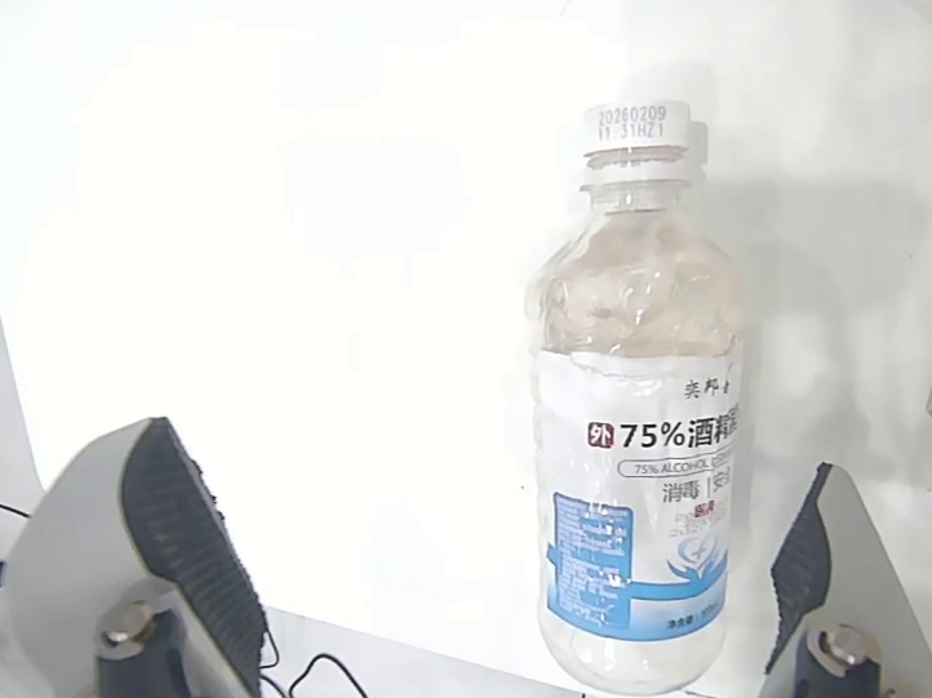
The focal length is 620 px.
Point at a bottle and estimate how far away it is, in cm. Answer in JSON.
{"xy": [635, 314], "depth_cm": 16.1}
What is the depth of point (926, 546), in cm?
22.3
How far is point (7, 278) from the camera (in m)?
0.288
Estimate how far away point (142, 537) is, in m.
0.091
